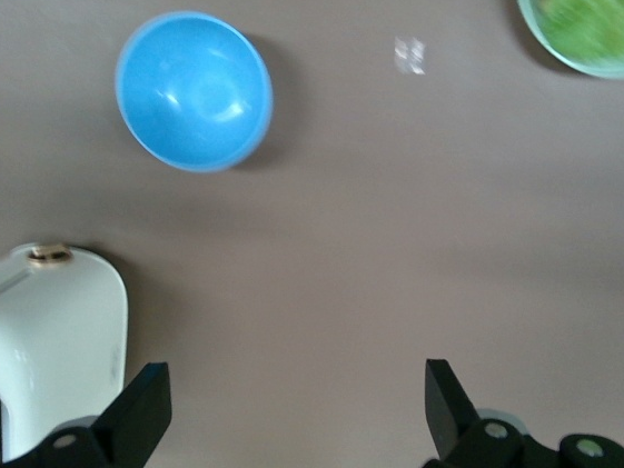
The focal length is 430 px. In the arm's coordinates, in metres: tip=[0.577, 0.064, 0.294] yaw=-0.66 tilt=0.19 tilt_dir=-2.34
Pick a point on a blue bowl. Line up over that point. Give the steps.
Blue bowl: at (194, 85)
Spot straight below the gripper: (322, 185)
Gap right in the picture: about -0.125 m
Gap up in the picture: about 0.104 m
Picture right, in the arm's axes = (cos(yaw), sin(yaw)) = (cos(-0.66), sin(-0.66)) = (0.790, -0.613)
Picture up, in the arm's axes = (-sin(yaw), cos(yaw)) = (0.613, 0.790)
Move = gap right * picture right + gap up * picture up = -0.125 * (0.790, -0.613) + 0.104 * (0.613, 0.790) = (-0.035, 0.159) m
New position = tip + move = (0.577, 0.064) + (-0.035, 0.159) = (0.542, 0.223) m
Length of the move = sqrt((-0.035)^2 + 0.159^2) = 0.163 m
Lined up before moving (within 0.02 m)? 0.163 >= 0.02, so no
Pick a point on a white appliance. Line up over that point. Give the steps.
White appliance: at (48, 311)
Spot straight below the gripper: (322, 185)
Gap right in the picture: about -0.235 m
Gap up in the picture: about -0.081 m
Picture right, in the arm's axes = (cos(yaw), sin(yaw)) = (cos(-0.66), sin(-0.66)) = (0.790, -0.613)
Picture up, in the arm's axes = (-sin(yaw), cos(yaw)) = (0.613, 0.790)
Move = gap right * picture right + gap up * picture up = -0.235 * (0.790, -0.613) + (-0.081) * (0.613, 0.790) = (-0.235, 0.080) m
New position = tip + move = (0.577, 0.064) + (-0.235, 0.080) = (0.342, 0.144) m
Length of the move = sqrt((-0.235)^2 + 0.080^2) = 0.248 m
Lined up before moving (within 0.02 m)? 0.248 >= 0.02, so no
